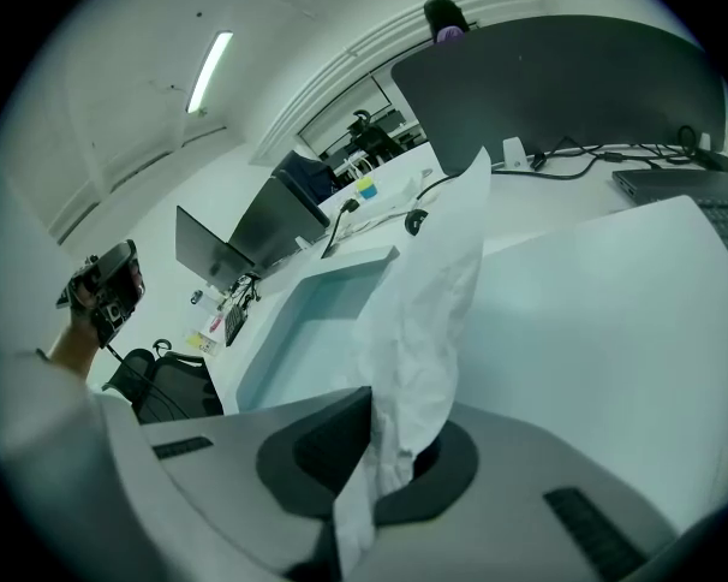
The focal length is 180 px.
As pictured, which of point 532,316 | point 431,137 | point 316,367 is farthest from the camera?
point 431,137

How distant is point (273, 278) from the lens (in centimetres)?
74.0

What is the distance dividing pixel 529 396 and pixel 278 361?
36.1 cm

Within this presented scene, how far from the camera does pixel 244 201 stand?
2877 mm

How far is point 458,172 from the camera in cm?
30.9

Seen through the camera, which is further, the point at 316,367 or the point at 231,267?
the point at 231,267

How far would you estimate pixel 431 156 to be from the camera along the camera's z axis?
0.54 metres

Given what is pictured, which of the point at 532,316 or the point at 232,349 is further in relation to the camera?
the point at 232,349

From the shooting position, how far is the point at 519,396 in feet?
0.32

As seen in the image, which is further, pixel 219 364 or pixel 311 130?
pixel 311 130

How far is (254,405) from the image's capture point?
267mm

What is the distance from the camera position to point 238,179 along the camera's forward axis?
280.4 centimetres

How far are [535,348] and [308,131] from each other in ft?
14.68

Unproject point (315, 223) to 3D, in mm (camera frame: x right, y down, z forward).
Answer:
(-158, -220, 561)

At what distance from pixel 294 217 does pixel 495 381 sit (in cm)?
63.5

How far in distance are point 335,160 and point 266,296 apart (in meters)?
3.54

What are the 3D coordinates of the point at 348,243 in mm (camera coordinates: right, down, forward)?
(-38, -120, 450)

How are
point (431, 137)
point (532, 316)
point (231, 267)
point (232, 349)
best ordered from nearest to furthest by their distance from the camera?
point (532, 316)
point (431, 137)
point (232, 349)
point (231, 267)

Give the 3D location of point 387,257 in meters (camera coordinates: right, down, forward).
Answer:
(0.027, -0.038, 0.207)

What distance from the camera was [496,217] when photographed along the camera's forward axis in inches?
8.40

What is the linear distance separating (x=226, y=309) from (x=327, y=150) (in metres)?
3.70

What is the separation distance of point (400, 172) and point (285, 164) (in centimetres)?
105.0

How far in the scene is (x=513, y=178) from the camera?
23.6 cm
